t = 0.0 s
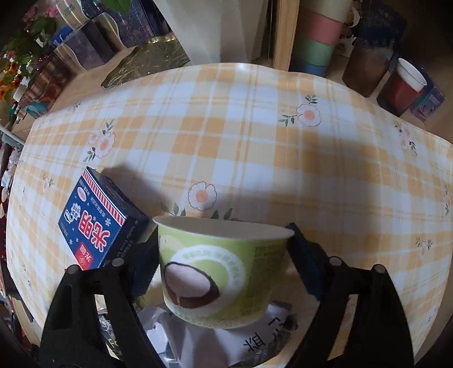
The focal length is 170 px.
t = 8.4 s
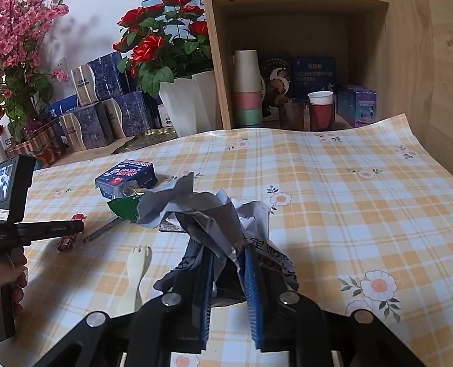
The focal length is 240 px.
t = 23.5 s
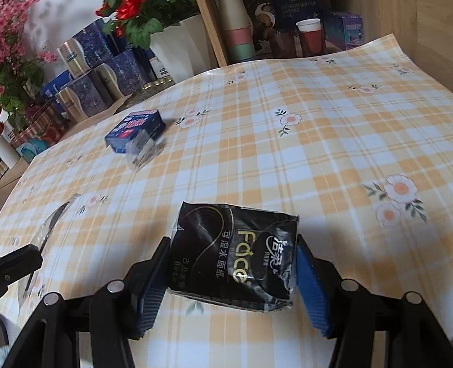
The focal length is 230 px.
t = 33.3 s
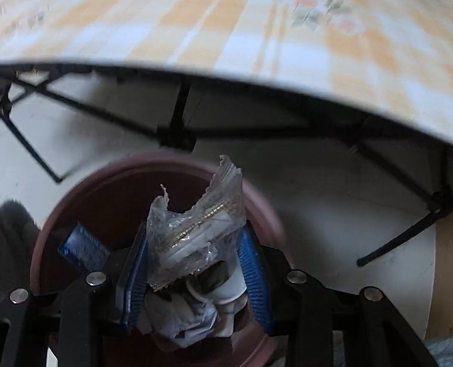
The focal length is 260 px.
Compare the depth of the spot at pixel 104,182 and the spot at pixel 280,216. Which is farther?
The spot at pixel 280,216
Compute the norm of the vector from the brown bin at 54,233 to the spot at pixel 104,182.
0.081 m
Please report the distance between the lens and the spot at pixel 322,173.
0.659 m
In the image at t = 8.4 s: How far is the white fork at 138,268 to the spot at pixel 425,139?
0.700 m
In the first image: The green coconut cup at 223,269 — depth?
0.066 m
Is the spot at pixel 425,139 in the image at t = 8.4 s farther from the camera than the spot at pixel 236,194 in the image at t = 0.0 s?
Yep
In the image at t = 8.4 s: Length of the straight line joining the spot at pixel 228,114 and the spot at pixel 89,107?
0.541 m
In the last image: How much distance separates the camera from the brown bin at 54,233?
0.234 m
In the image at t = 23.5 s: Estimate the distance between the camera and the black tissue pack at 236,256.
0.105 m
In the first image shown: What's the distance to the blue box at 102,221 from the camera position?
0.117 m
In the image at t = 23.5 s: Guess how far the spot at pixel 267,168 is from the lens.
0.262 m
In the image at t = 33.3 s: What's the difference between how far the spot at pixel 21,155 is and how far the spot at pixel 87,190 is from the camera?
0.421 m
